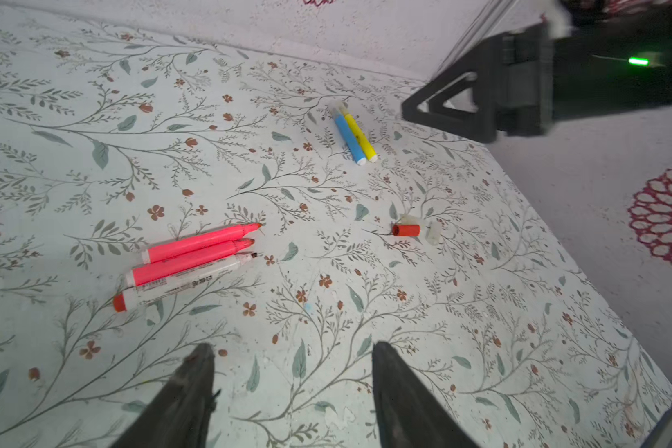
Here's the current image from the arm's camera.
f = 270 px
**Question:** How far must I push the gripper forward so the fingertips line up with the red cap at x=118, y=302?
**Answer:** 10.8 cm

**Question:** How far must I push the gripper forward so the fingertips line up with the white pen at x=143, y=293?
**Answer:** 11.6 cm

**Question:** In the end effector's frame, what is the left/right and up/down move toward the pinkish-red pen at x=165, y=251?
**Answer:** Left by 12.1 cm, down by 6.9 cm

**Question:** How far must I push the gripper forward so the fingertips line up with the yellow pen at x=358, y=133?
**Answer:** 41.2 cm

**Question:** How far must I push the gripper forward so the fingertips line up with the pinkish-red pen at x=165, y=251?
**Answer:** 15.2 cm

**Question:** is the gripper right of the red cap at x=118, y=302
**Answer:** Yes

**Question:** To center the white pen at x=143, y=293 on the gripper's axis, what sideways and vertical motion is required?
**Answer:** Left by 12.7 cm, down by 8.4 cm

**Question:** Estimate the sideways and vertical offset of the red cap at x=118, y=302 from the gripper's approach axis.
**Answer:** Left by 14.3 cm, down by 8.5 cm

